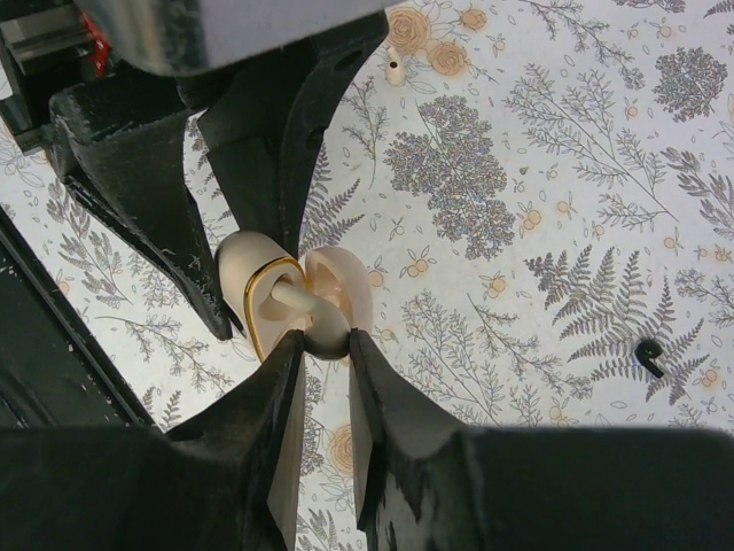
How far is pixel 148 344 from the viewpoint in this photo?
0.360 metres

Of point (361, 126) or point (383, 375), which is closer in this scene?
point (383, 375)

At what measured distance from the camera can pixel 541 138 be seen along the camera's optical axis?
400 mm

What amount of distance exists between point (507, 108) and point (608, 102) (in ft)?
0.267

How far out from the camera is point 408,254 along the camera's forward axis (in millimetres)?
383

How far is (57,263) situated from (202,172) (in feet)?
0.424

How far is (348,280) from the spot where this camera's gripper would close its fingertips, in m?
0.020

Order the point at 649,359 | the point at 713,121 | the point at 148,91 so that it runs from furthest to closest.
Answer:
the point at 713,121
the point at 649,359
the point at 148,91

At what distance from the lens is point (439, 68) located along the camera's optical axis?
0.397 m

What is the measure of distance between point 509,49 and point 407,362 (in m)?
0.259

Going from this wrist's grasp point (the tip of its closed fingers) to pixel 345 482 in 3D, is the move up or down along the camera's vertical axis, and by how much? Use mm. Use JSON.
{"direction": "down", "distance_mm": 134}

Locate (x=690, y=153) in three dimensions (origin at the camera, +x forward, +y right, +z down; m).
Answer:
(0.410, 0.255, -0.096)

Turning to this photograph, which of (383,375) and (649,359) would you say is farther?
(649,359)

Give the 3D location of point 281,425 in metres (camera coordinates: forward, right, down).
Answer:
(0.088, -0.015, 0.027)

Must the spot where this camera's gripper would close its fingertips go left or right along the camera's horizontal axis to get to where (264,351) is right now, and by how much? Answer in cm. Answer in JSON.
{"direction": "left", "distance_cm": 2.2}

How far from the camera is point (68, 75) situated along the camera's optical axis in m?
0.111

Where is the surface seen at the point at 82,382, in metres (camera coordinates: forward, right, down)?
(0.352, -0.213, 0.080)

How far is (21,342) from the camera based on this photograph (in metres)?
0.350

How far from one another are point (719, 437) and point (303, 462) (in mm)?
361

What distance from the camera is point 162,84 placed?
87 mm

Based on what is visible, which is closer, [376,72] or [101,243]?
[101,243]

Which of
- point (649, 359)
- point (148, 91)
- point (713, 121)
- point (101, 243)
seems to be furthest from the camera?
point (713, 121)

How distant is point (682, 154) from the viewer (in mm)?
410

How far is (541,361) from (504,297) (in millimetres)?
56

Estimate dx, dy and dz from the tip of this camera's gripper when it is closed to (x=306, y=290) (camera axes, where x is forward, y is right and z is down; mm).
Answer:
(3, -6, -15)

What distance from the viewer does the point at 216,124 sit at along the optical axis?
0.168 metres

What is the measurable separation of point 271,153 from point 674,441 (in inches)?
4.97
